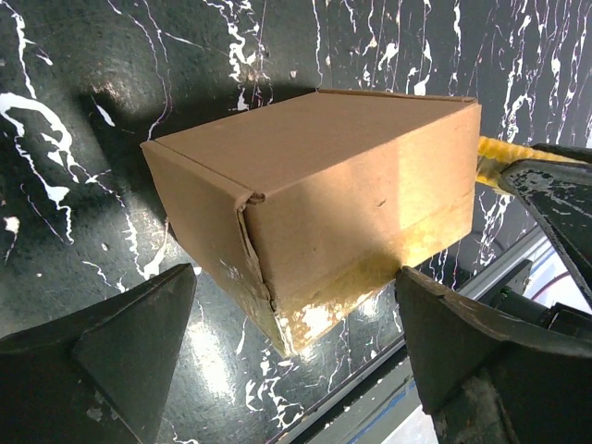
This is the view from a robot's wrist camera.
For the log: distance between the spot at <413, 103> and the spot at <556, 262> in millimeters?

693mm.

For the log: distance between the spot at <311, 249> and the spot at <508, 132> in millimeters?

372mm.

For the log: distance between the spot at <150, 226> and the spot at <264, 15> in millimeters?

123mm.

